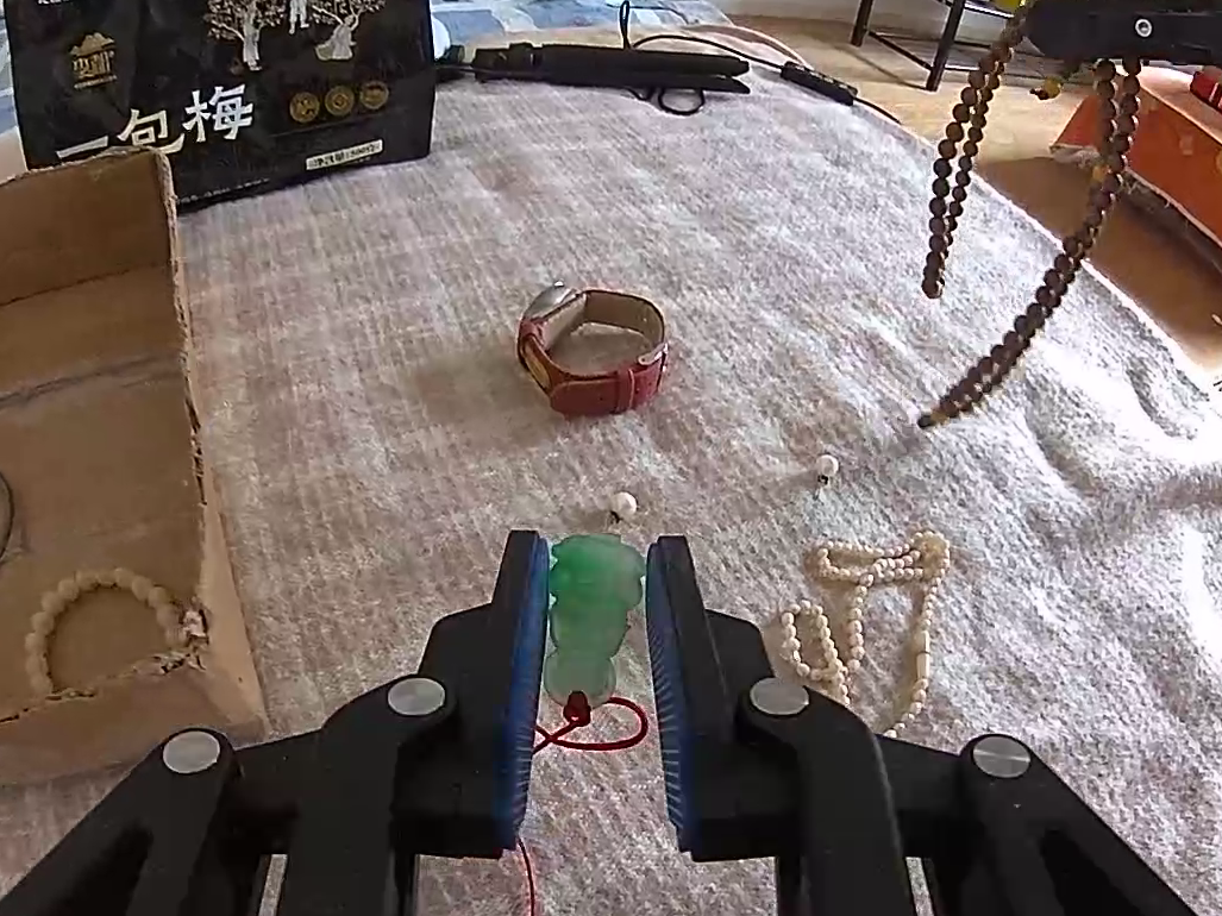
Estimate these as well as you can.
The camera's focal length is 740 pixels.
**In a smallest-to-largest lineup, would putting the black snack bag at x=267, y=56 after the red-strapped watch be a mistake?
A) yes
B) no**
B

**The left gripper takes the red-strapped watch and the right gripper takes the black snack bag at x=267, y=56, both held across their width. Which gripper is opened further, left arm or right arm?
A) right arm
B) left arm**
A

